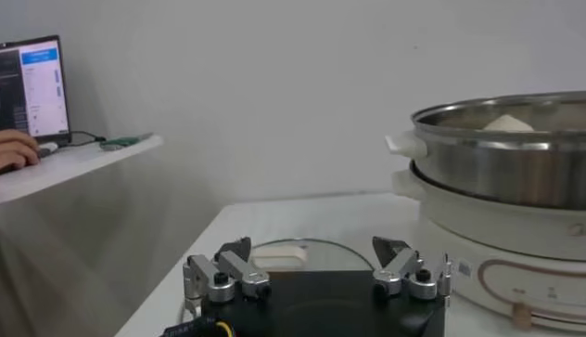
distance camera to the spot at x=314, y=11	65.8 centimeters
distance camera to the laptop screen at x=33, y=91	76.2 centimeters
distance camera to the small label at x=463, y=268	35.5 centimeters
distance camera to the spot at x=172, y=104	77.3 centimeters
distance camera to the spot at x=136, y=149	59.3 centimeters
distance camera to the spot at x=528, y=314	31.2 centimeters
